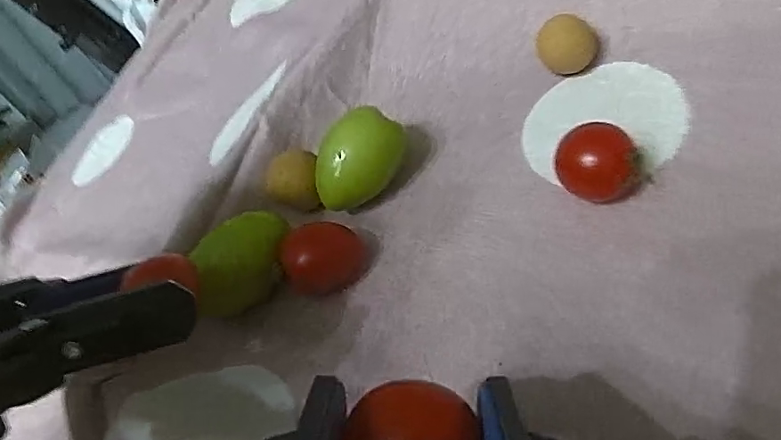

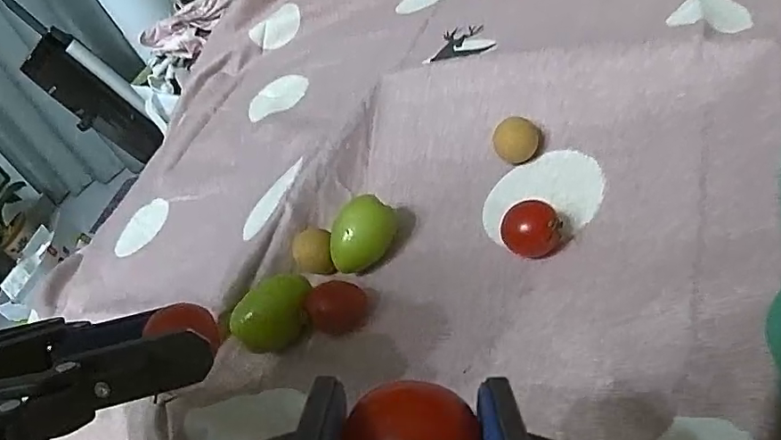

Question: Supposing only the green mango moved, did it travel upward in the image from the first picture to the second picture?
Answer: no

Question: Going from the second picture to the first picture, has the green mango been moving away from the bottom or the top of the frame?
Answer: the bottom

